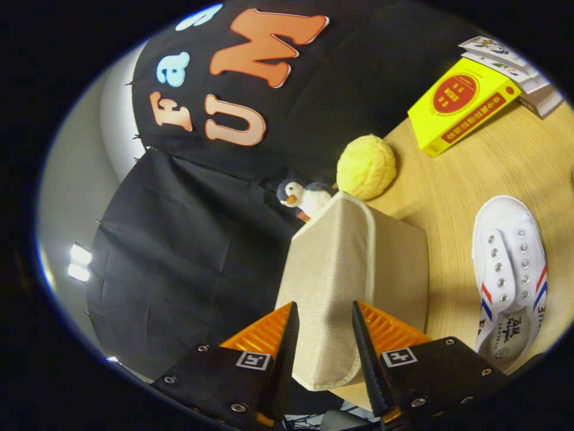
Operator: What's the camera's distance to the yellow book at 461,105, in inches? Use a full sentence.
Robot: The yellow book at 461,105 is at a depth of 6.3 inches.
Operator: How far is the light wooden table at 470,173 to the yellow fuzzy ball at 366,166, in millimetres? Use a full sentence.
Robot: The Euclidean distance from the light wooden table at 470,173 to the yellow fuzzy ball at 366,166 measures 209 millimetres.
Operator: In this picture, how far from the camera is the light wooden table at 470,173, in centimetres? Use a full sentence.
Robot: The light wooden table at 470,173 sits 18.9 centimetres from the camera.
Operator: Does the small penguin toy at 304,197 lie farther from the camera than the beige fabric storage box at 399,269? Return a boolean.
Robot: True
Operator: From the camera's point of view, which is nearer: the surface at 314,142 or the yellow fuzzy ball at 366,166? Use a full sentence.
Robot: Of the surface at 314,142 and the yellow fuzzy ball at 366,166, nearest the camera position is the yellow fuzzy ball at 366,166.
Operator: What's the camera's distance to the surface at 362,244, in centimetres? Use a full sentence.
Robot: The surface at 362,244 sits 19.5 centimetres from the camera.
